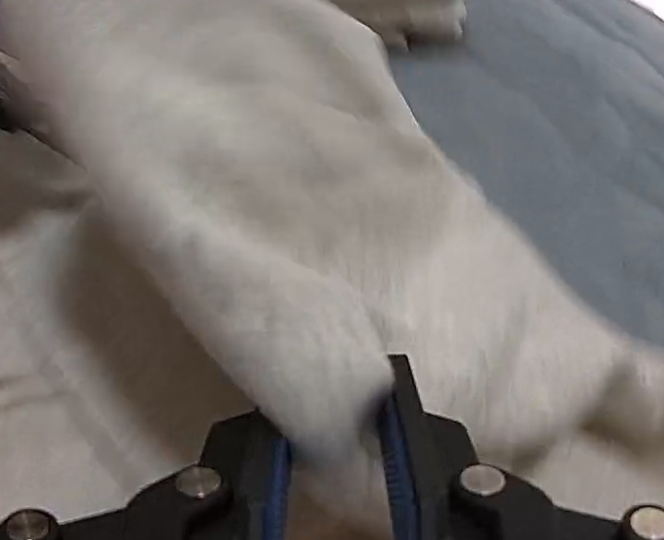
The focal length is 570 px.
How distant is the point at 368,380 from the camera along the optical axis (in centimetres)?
10.8

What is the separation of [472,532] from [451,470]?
0.01m

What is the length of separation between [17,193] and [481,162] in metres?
0.29

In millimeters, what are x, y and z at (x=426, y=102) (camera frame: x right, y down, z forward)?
(73, -128, 417)

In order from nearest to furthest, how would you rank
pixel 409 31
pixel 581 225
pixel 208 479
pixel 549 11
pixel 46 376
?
pixel 208 479, pixel 46 376, pixel 581 225, pixel 409 31, pixel 549 11

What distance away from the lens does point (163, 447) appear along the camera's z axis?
0.18 m

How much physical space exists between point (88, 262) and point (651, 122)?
0.53m

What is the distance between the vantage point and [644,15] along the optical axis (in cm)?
85.5

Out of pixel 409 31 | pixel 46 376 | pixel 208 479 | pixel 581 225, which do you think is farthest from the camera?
pixel 409 31

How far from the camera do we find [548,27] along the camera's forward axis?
594 mm

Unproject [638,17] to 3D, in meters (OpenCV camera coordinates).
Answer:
(0.553, -0.442, 0.831)

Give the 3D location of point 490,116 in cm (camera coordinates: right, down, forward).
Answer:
(12.6, -12.0, 42.5)

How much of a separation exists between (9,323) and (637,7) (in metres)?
1.13

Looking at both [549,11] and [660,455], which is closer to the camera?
[660,455]

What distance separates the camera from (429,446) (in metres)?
0.09

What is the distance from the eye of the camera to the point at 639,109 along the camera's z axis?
20.06 inches

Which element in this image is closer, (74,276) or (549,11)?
(74,276)

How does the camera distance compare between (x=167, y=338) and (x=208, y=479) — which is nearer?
(x=208, y=479)

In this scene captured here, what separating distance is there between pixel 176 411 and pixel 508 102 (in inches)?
15.09

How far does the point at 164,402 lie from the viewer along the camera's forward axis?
19.3 cm

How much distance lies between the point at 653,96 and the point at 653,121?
73 millimetres

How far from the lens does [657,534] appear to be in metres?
0.06

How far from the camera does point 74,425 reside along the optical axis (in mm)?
182
